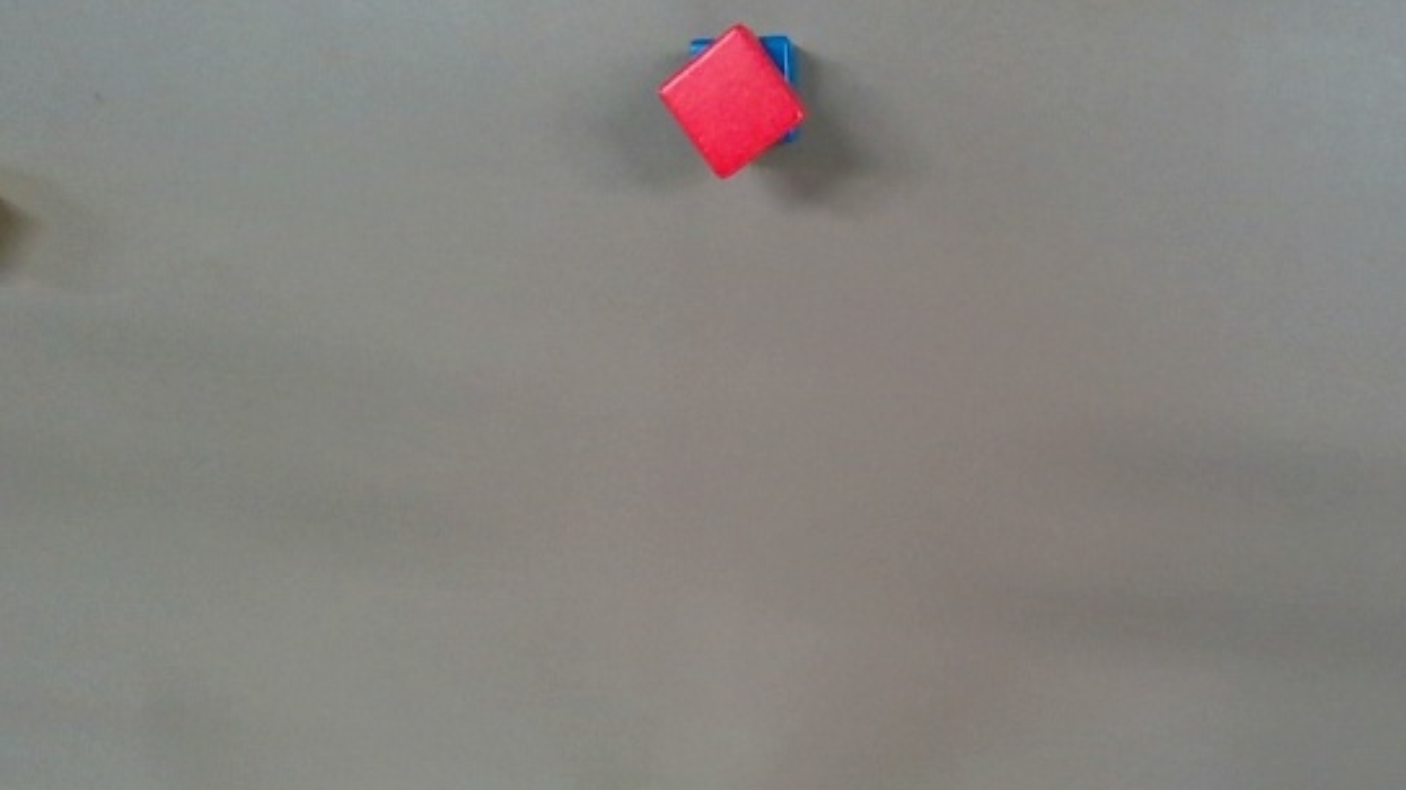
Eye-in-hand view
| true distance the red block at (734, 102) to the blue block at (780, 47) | 2.4 inches |
